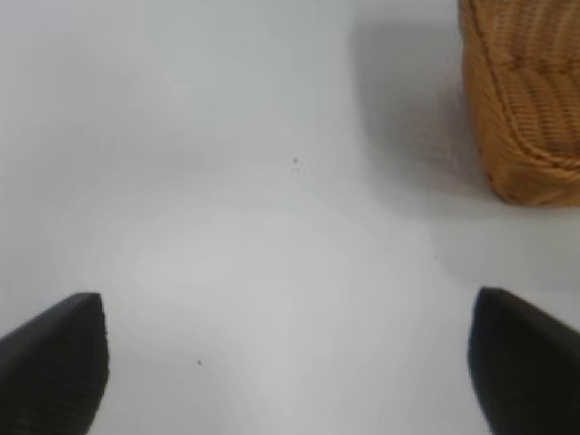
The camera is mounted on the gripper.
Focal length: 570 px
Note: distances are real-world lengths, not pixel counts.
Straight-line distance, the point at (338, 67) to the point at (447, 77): 9 cm.
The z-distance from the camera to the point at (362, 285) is 39 cm.
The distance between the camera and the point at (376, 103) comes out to 48 cm.
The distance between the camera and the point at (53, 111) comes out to 45 cm.
